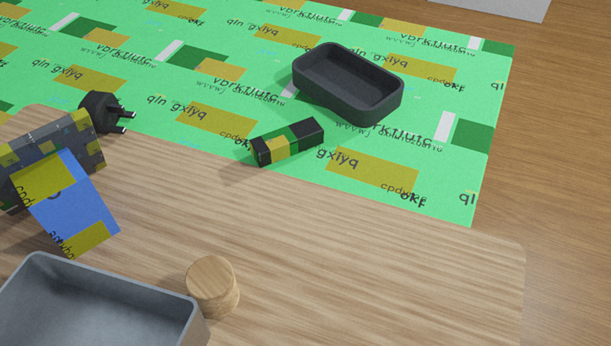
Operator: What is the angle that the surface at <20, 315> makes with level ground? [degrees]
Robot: 90
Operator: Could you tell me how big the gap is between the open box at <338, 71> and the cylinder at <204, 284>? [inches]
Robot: 7.6
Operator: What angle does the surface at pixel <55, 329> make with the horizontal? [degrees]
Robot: 0
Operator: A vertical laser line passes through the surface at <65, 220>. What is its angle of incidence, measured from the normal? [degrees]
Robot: 90
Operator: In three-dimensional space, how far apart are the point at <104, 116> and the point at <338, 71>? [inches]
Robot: 9.5
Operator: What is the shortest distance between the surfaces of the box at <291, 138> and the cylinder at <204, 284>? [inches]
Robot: 4.3
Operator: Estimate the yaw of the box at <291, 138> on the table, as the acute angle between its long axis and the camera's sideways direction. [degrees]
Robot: 28
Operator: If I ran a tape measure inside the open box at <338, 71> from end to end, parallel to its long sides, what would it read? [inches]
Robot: 4.1
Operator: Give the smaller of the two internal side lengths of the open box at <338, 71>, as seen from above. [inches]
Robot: 2.3
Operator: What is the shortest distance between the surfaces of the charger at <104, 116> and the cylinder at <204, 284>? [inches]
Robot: 7.1
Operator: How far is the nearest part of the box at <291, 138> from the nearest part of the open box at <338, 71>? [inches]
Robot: 1.3
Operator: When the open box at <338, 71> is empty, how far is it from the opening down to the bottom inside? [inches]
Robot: 0.7
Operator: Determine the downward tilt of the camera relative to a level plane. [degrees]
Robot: 50
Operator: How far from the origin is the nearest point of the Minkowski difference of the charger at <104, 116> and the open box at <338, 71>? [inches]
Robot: 6.4
